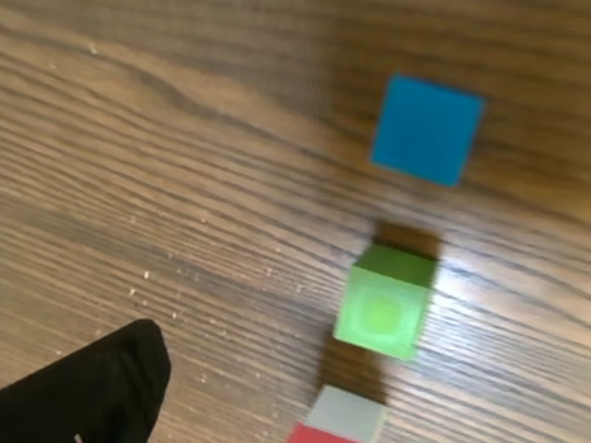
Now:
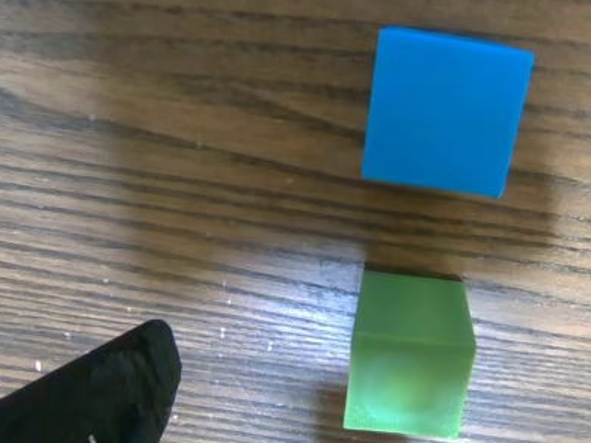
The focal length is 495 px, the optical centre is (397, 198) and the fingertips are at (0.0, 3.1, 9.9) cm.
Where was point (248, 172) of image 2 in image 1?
[308, 161]
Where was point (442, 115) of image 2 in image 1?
[421, 132]
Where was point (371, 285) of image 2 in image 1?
[374, 250]
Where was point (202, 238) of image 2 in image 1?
[270, 201]
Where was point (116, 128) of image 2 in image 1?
[233, 121]
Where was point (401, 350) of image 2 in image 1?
[381, 283]
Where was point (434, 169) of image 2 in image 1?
[413, 165]
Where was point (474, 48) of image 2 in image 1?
[445, 95]
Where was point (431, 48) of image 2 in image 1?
[420, 93]
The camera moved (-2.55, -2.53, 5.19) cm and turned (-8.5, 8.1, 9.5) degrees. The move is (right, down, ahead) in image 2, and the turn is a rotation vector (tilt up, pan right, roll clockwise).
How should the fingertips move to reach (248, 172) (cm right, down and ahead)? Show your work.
Match in image 1: (308, 161)
Lens distortion: small
Corrected for the turn = (308, 161) rotated by (8.5, -8.1, -9.5) degrees = (219, 105)
Disparity in y = 105 - 172 = -67 px
Pixels from centre = 105 - 198 = -93 px
Depth = (focal length * move down - pixels from centre * move ahead) / disparity = (495 * (-2.53) - (-93) * 5.19) / (-67) = (-1252.35 - (-482.67)) / (-67) = -769.68 / (-67) = 11.5 cm
Right of the camera = (x - centre x) * depth / focal length = (248 - 397) * 11.5 / 495 = -3.5 cm
Down from the camera = (y - centre y) * depth / focal length = (172 - 198) * 11.5 / 495 = -0.6 cm
From the fingertips = (right, down, depth) - fingertips = (-3.5, -0.6, 11.5) - (0.0, 3.1, 9.9) = (-3.5, -3.7, 1.6) cm
If I closed now, would that point be between the fingertips? no
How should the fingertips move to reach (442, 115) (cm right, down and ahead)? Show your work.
Match in image 1: (421, 132)
Lens distortion: small
Corrected for the turn = (421, 132) rotated by (8.5, -8.1, -9.5) degrees = (333, 58)
Disparity in x = 333 - 442 = -109 px
Pixels from centre = 333 - 397 = -64 px
Depth = (focal length * move right - pixels from centre * move ahead) / disparity = (495 * (-2.55) - (-64) * 5.19) / (-109) = (-1262.25 - (-332.16)) / (-109) = -930.09 / (-109) = 8.5 cm
Right of the camera = (x - centre x) * depth / focal length = (442 - 397) * 8.5 / 495 = 0.8 cm
Down from the camera = (y - centre y) * depth / focal length = (115 - 198) * 8.5 / 495 = -1.4 cm
From the fingertips = (right, down, depth) - fingertips = (0.8, -1.4, 8.5) - (0.0, 3.1, 9.9) = (0.8, -4.5, -1.4) cm
If I closed now, would that point be between the fingertips? no
